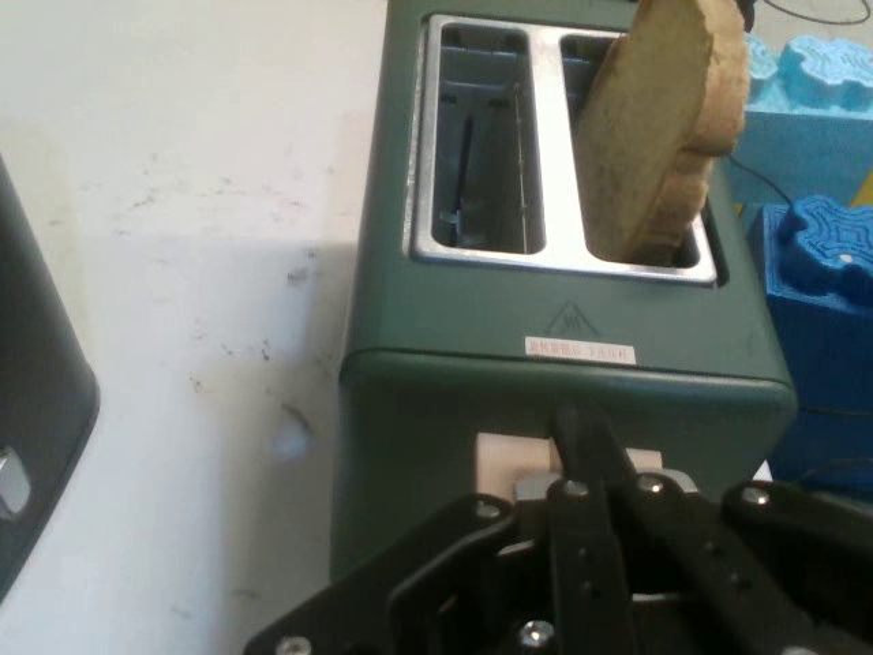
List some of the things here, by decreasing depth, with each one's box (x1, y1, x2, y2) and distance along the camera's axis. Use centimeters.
1. blue toy block: [726, 35, 873, 205], 107.6 cm
2. blue toy block: [749, 196, 873, 493], 82.4 cm
3. bread slice: [573, 0, 749, 265], 27.0 cm
4. green toaster: [331, 0, 795, 574], 23.5 cm

